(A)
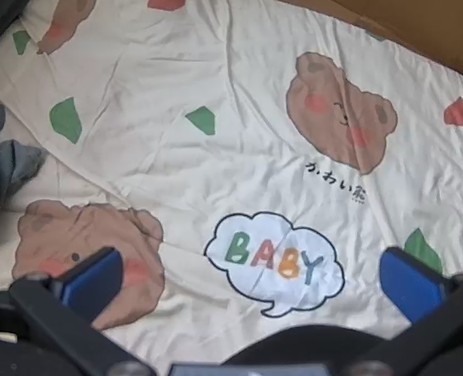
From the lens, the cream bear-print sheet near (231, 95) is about 0.574 meters away.
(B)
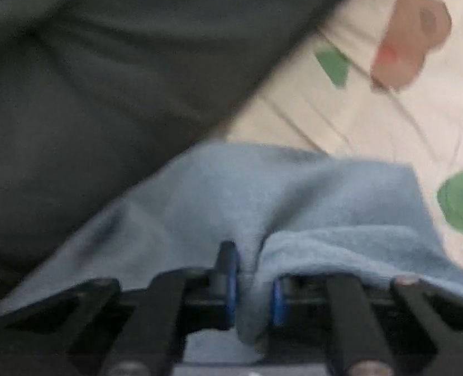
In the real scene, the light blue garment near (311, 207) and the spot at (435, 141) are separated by 0.299 meters, point to point.
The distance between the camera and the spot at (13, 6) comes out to 0.218 meters.
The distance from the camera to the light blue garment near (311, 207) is 0.147 meters.
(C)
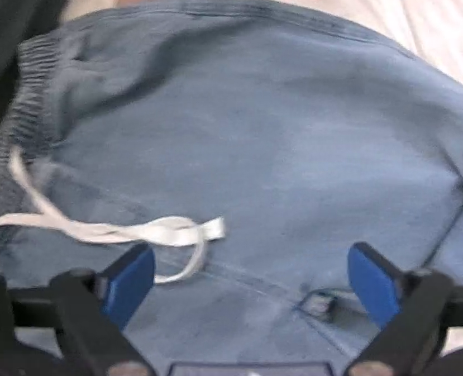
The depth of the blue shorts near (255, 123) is 0.344 meters.
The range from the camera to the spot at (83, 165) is 0.359 meters.
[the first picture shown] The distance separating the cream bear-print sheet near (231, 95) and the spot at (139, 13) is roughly 0.200 meters.
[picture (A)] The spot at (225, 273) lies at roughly 0.495 meters from the camera.
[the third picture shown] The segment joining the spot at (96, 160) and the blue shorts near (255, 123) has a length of 0.141 meters.
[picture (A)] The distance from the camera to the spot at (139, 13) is 0.597 meters.
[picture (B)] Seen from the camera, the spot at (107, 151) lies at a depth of 0.322 meters.
